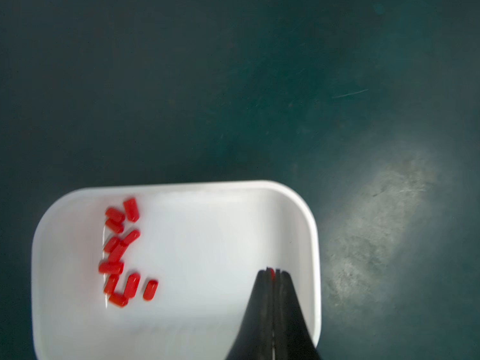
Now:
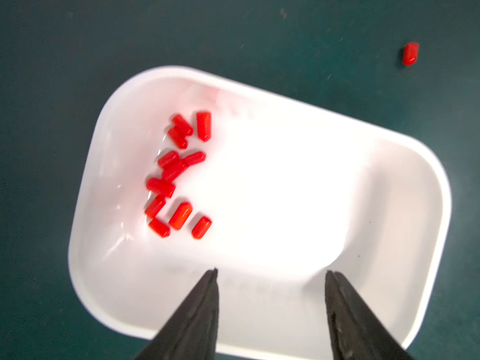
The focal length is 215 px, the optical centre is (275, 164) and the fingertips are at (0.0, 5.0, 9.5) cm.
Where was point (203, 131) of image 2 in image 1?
[132, 214]
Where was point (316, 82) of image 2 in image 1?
[212, 143]
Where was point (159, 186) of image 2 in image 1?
[110, 267]
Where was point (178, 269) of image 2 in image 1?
[140, 328]
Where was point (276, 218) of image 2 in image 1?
[211, 263]
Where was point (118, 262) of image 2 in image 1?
[89, 338]
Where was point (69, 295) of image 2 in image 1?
out of view
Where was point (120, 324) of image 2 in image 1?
out of view
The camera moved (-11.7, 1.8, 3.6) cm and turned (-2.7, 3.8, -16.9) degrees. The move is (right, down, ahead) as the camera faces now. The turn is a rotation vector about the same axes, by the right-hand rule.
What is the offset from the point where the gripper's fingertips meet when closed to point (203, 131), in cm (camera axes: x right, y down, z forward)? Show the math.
Same point in image 1: (132, 214)
Lens distortion: small
With the camera's turn undone = (132, 214) rotated by (2.7, -3.8, 16.9) degrees = (104, 158)
Disparity in x = 104 − 203 = -99 px
Pixels from centre = 104 − 275 = -171 px
Depth = (focal length × move right − pixels from centre × move ahead) ÷ disparity = (215 × (-11.7) − (-171) × 3.6) ÷ (-99) = (-2515.5 − (-615.6)) ÷ (-99) = -1899.9 ÷ (-99) = 19.2 cm
Right of the camera ≈ -6.4 cm
Down from the camera ≈ -2.7 cm
From the fingertips = (right, down, depth) − fingertips = (-6.4, -2.7, 19.2) − (0.0, 5.0, 9.5) = (-6.4, -7.7, 9.7) cm
Between the fingers? no
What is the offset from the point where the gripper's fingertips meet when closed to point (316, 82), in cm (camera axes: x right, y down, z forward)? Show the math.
Same point in image 1: (212, 143)
Lens distortion: small
With the camera's turn undone = (212, 143) rotated by (2.7, -3.8, 16.9) degrees = (207, 112)
Disparity in x = 207 − 316 = -109 px
Pixels from centre = 207 − 275 = -68 px
Depth = (focal length × move right − pixels from centre × move ahead) ÷ disparity = (215 × (-11.7) − (-68) × 3.6) ÷ (-109) = (-2515.5 − (-244.8)) ÷ (-109) = -2270.7 ÷ (-109) = 20.8 cm
Right of the camera ≈ 4.0 cm
Down from the camera ≈ -7.5 cm
From the fingertips = (right, down, depth) − fingertips = (4.0, -7.5, 20.8) − (0.0, 5.0, 9.5) = (4.0, -12.5, 11.3) cm
Between the fingers? no
